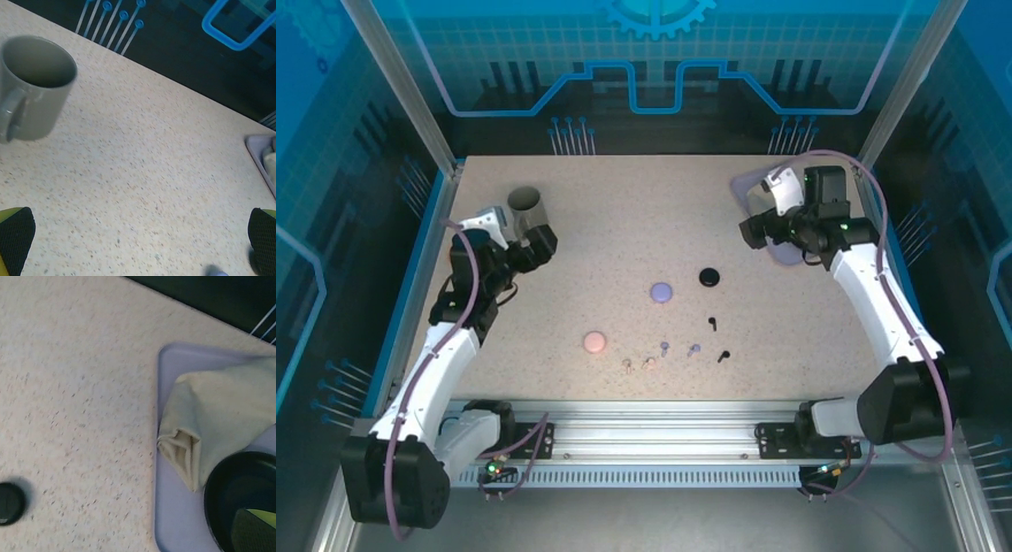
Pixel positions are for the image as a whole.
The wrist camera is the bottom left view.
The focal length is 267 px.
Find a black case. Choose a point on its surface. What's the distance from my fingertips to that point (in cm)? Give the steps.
Where the fingertips would meet: pixel (103, 523), depth ≈ 9.3 cm
Black case: pixel (5, 504), depth ≈ 29.2 cm
Ahead = object depth − fingertip depth = 29.2 − 9.3 = 19.9 cm
Right of the fingertips ≈ -10.5 cm
Down from the fingertips ≈ 5.3 cm
Straight-line distance = √(ahead² + right² + down²) = √(19.9² + (-10.5)² + 5.3²) = 23.1 cm
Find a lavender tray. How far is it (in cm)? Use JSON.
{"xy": [187, 496], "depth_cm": 32.7}
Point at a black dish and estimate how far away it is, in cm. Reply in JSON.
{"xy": [262, 503], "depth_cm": 32.2}
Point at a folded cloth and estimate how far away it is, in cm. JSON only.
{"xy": [220, 414], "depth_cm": 35.2}
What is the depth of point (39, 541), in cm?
29.7
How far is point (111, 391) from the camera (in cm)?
37.8
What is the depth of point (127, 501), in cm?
32.3
